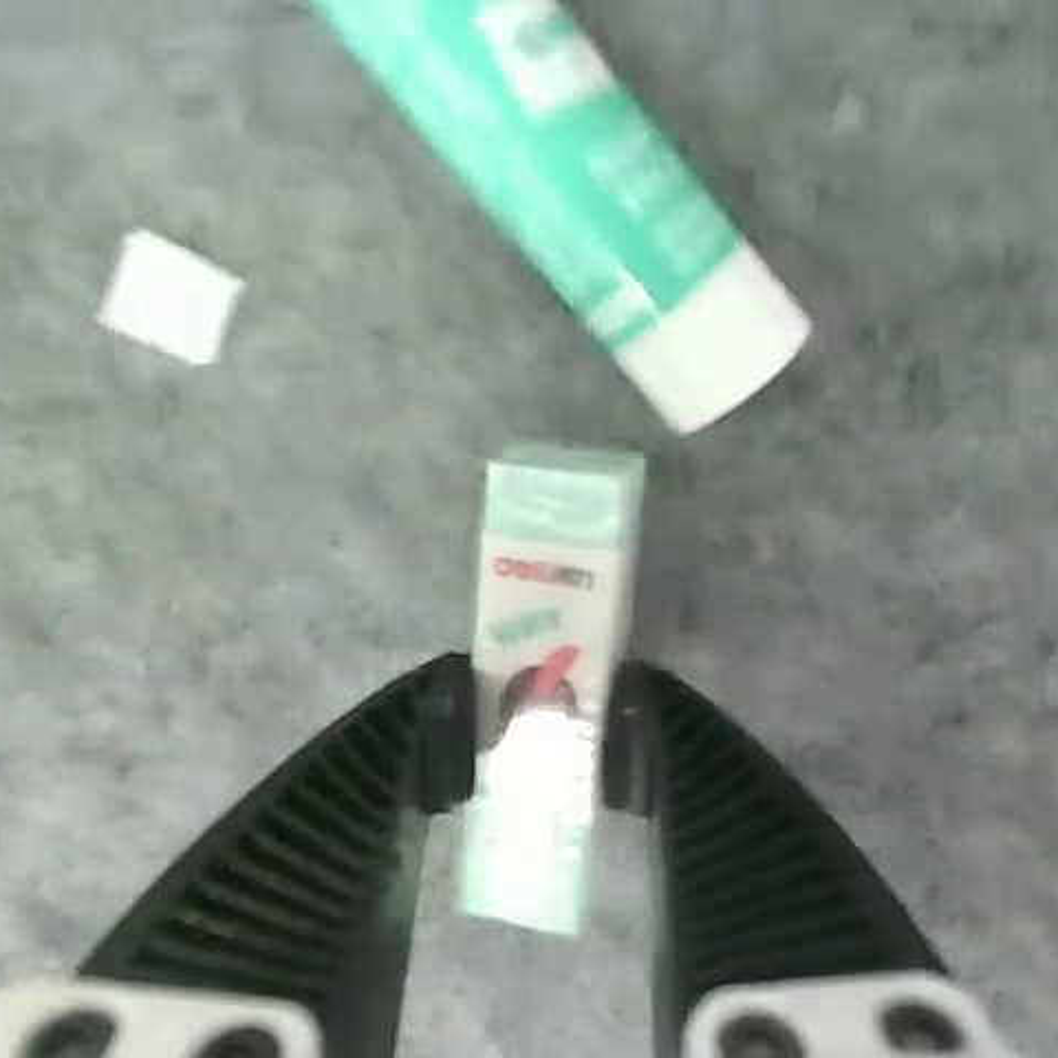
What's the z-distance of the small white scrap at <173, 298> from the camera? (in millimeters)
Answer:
roughly 132mm
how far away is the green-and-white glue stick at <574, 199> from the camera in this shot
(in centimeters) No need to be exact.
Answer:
roughly 11cm
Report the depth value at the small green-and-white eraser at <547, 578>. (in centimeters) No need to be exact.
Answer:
roughly 12cm
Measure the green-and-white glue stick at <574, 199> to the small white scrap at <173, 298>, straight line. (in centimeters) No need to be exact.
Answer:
roughly 6cm
